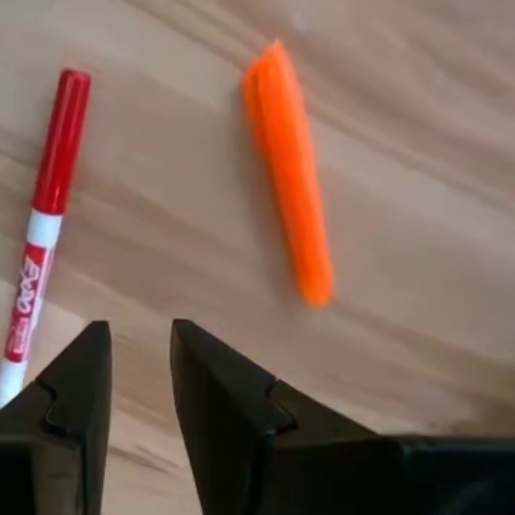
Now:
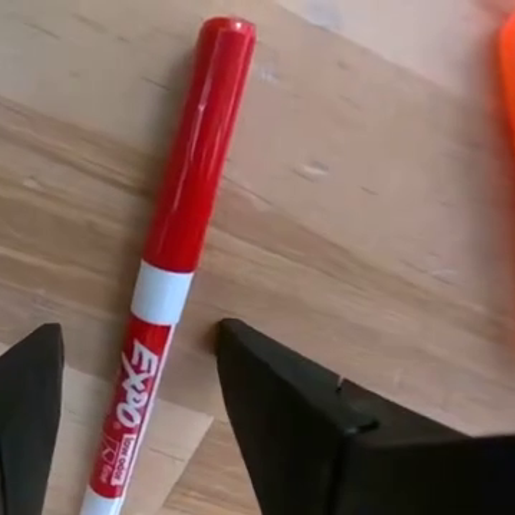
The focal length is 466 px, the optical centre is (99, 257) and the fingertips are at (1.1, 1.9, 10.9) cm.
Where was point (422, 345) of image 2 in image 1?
[214, 274]
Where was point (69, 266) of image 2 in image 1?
out of view
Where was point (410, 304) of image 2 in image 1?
[209, 248]
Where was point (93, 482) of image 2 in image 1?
[5, 352]
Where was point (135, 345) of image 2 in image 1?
[26, 259]
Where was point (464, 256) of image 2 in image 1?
[239, 219]
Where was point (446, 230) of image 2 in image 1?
[227, 205]
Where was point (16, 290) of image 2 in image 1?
out of view
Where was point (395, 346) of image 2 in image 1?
[201, 273]
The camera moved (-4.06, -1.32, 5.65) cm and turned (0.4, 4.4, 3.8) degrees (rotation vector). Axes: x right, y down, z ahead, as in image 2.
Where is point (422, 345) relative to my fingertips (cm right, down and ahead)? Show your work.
Same point in image 1: (214, 274)
Lens distortion: small
Without the rotation = (214, 274) rotated by (-0.4, -4.4, -3.8) degrees = (178, 271)
Parallax in x = 178 − 422 = -244 px
Pixels from centre = 178 − 99 = 79 px
Depth = (focal length × move right − pixels from centre × move ahead) / parallax = (466 × (-4.06) − 79 × 5.65) / (-244) = (-1891.96 − 446.35) / (-244) = -2338.31 / (-244) = 9.6 cm
Right of the camera = (x − centre x) × depth / focal length = (422 − 99) × 9.6 / 466 = 6.7 cm
Down from the camera = (y − centre y) × depth / focal length = (345 − 257) × 9.6 / 466 = 1.8 cm
Offset = (right, down, depth) − fingertips = (6.7, 1.8, 9.6) − (1.1, 1.9, 10.9) = (5.6, -0.1, -1.3) cm
Between the fingers? no
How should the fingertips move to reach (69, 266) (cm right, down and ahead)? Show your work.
Same point in image 1: out of view, so can't triangulate
Estimated depth ≈ 8.9 cm
Right of the camera = (x − centre x) × depth / focal length = (69 − 99) × 8.9 / 466 = -0.6 cm
Down from the camera = (y − centre y) × depth / focal length = (266 − 257) × 8.9 / 466 = 0.2 cm
Offset = (right, down, depth) − fingertips = (-0.6, 0.2, 8.9) − (1.1, 1.9, 10.9) = (-1.7, -1.7, -2.0) cm
Between the fingers? no
